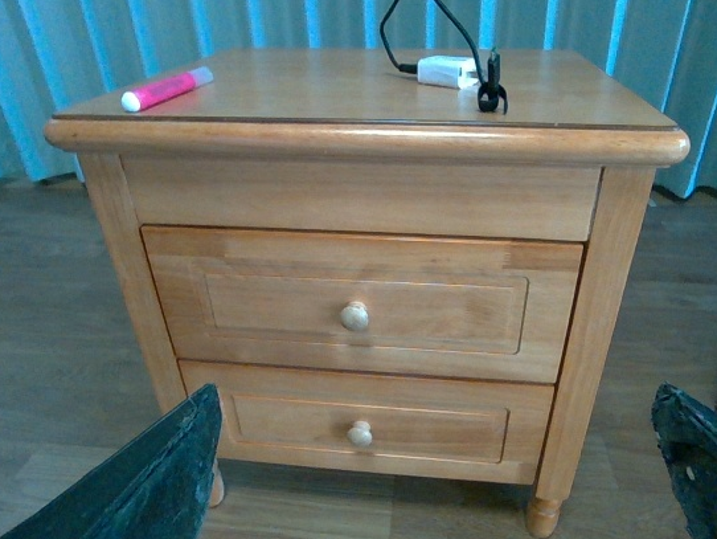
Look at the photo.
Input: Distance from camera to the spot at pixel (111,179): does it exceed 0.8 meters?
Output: Nope.
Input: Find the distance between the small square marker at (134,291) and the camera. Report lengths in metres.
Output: Not found.
